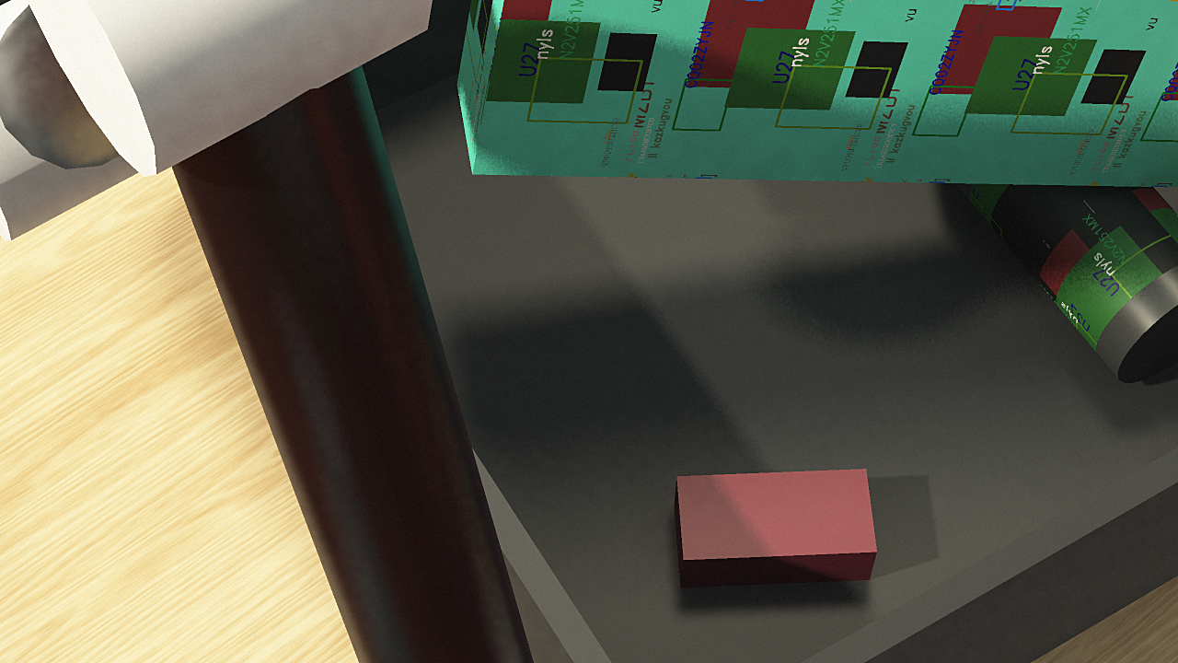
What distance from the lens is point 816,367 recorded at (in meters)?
1.007

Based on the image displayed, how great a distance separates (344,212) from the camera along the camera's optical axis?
0.535 m

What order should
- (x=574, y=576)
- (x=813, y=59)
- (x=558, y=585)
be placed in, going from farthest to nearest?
(x=574, y=576) > (x=813, y=59) > (x=558, y=585)

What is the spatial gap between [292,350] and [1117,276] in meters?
0.504

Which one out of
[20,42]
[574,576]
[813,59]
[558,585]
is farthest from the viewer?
[574,576]

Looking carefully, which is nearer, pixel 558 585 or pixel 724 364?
pixel 558 585

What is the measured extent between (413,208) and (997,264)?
0.271m

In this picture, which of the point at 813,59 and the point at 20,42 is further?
the point at 813,59

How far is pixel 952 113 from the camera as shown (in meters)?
0.924

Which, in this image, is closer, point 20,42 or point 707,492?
point 20,42

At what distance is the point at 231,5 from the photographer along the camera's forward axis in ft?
1.572

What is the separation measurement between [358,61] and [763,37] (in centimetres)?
38.8

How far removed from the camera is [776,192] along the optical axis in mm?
1056

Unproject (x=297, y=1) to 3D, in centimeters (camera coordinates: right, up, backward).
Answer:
(-6.3, 7.1, -48.6)

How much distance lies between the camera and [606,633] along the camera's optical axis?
0.938 metres

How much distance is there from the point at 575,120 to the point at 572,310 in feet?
0.481

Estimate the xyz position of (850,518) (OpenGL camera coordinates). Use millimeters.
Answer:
(109, -78, -937)

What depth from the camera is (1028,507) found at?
97.1 cm

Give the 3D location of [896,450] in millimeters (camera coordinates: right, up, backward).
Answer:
(135, -52, -985)

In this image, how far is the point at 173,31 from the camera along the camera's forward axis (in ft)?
1.557

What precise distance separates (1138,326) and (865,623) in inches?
6.77

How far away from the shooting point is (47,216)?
27.58 inches

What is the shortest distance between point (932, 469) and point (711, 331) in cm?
11.7
